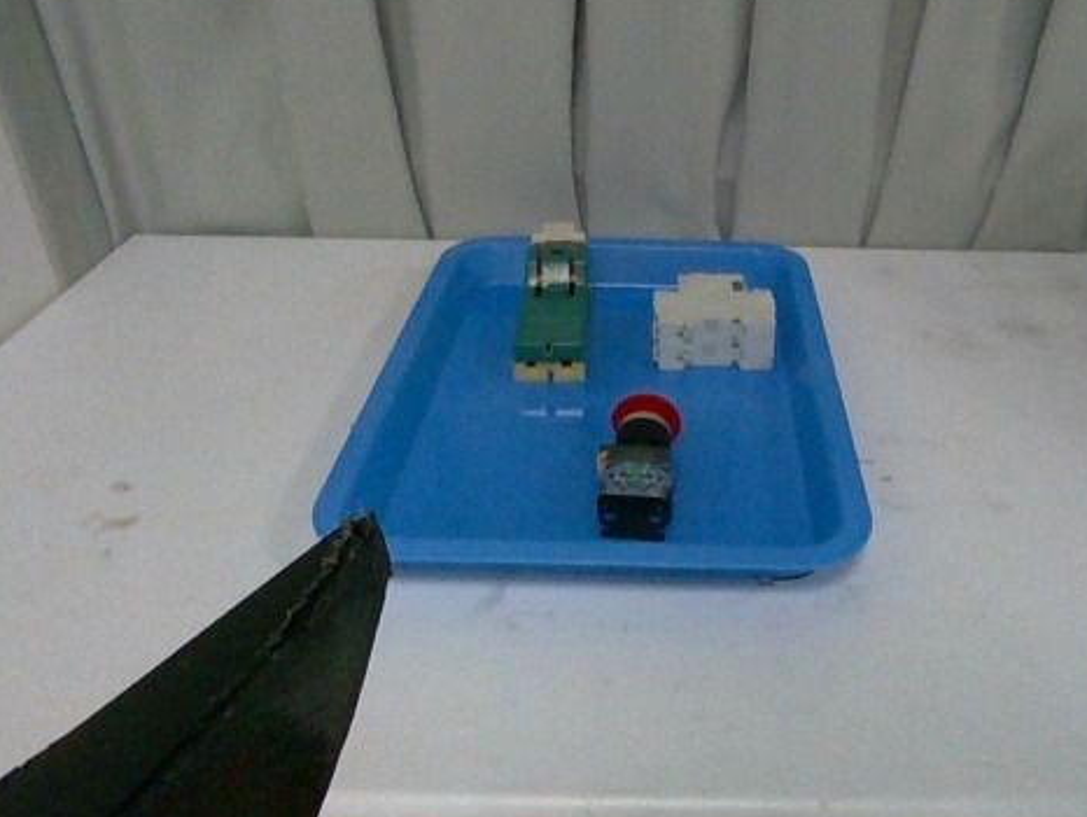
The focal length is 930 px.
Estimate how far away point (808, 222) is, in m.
0.72
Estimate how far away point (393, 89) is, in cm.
67.1
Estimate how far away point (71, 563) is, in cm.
44.7
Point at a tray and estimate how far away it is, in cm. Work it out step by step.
Position in the image: (481, 463)
Edge pixels: (370, 397), (846, 411)
Apparent size = √((846 − 370)² + (411 − 397)²) = 476 px
True size ≈ 26.5 cm
Distance from the camera = focal length × true size ÷ apparent size = 930 × 26.5 ÷ 476 = 51.8 cm
